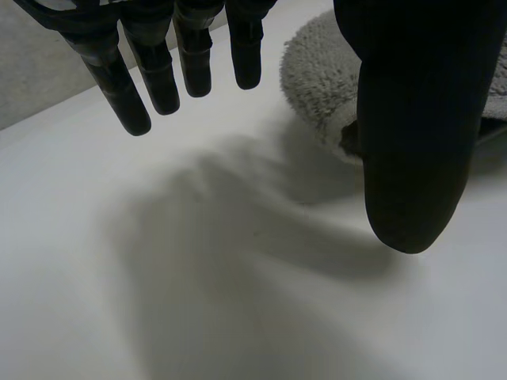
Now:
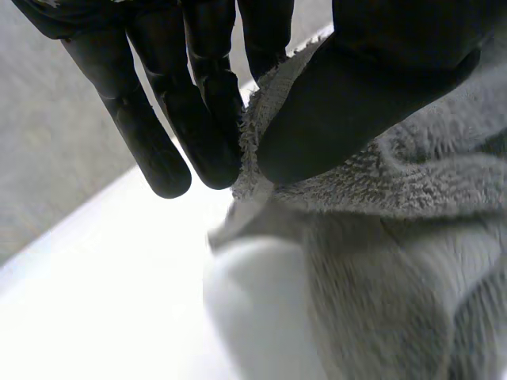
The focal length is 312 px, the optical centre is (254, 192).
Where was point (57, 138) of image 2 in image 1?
out of view
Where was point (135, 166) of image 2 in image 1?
[14, 125]
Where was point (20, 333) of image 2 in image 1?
out of view
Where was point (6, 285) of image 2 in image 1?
out of view
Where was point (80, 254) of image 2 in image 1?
out of view
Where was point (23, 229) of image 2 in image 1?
out of view
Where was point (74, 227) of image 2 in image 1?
out of view
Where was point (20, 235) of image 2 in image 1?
out of view
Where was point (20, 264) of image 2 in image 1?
out of view
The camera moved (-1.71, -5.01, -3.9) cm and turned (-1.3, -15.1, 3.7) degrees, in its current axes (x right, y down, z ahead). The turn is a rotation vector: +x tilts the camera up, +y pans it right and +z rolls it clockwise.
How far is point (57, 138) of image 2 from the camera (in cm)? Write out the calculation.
In image 1: out of view, so can't triangulate
Estimated depth ≈ 57.0 cm
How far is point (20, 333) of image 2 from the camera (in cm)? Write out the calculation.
In image 1: out of view, so can't triangulate
Estimated depth ≈ 37.9 cm
